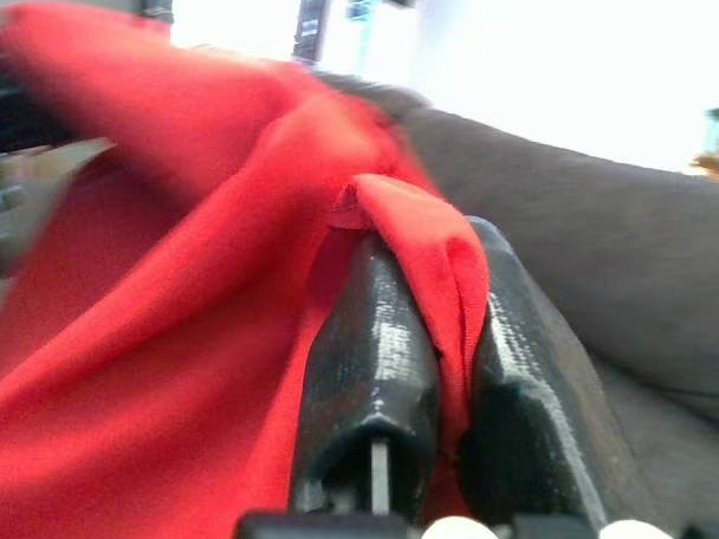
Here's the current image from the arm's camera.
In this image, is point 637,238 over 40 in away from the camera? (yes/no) no
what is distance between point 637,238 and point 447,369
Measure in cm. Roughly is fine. 50 cm
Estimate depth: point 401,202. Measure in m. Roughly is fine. 0.06 m
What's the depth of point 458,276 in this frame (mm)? 60 mm
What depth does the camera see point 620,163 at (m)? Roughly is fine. 0.52 m
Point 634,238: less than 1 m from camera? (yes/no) yes
